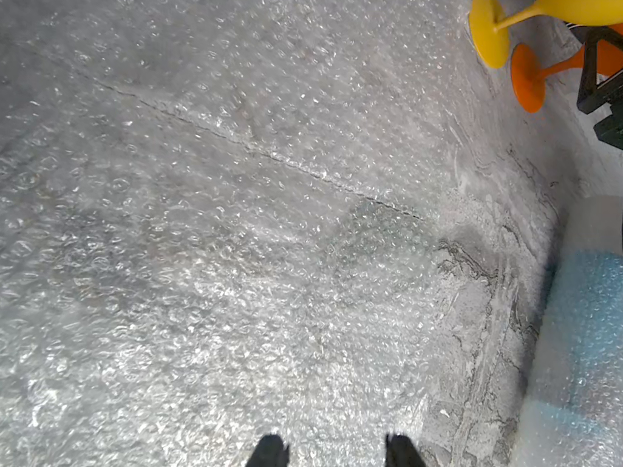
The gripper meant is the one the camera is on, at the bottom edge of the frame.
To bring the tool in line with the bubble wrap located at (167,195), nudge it left.
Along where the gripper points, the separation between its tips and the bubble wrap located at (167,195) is 0.145 m.
